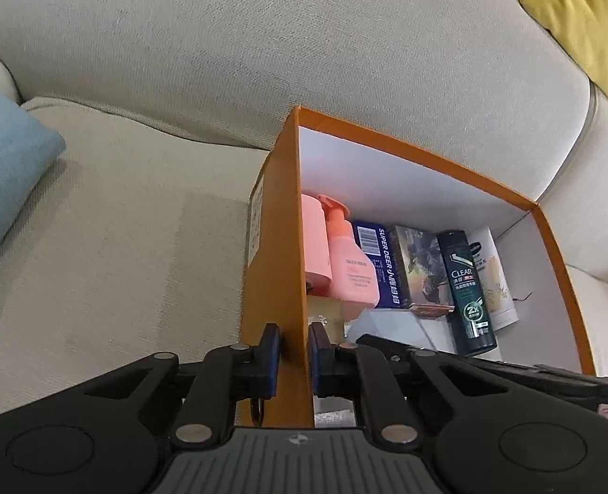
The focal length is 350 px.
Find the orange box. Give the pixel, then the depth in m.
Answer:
(294, 235), 0.166 m

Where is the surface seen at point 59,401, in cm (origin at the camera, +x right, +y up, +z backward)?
(-5.5, -3.4, -6.0)

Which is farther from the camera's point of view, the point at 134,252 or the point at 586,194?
the point at 586,194

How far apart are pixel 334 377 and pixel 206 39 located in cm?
28.7

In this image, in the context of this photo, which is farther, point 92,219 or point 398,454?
point 92,219

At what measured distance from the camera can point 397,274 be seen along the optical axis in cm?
31.3

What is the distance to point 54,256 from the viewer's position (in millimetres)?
196

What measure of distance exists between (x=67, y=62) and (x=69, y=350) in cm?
26.2

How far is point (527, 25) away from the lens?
26.5 cm

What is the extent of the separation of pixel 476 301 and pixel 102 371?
327mm

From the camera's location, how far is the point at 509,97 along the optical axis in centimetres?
31.9

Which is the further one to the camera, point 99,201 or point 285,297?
point 99,201

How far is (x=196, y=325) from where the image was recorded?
0.22 meters

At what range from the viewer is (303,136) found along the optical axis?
23.6 cm

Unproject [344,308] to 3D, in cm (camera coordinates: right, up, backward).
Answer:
(3.0, -4.4, -25.3)

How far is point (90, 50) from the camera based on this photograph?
0.24 metres

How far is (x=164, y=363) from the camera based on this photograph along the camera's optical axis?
0.09m

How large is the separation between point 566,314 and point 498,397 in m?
0.29
